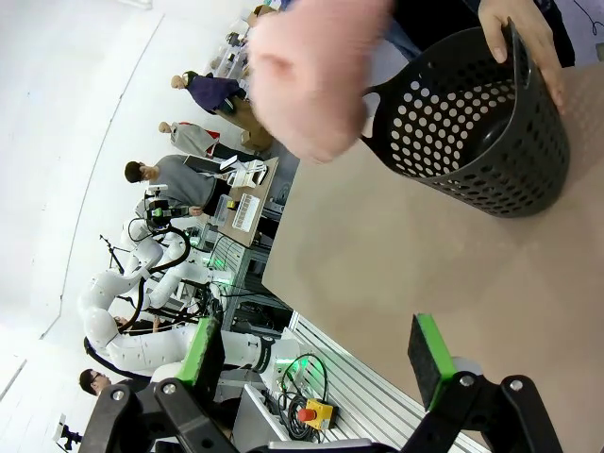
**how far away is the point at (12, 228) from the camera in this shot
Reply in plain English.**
Depth: 303 centimetres.

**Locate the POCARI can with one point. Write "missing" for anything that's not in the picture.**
missing

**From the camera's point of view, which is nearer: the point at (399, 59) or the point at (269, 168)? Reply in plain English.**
It's the point at (269, 168).

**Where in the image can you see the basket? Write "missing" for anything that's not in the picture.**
(481, 132)

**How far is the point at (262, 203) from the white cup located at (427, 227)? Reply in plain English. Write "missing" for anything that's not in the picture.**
missing

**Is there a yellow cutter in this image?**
no

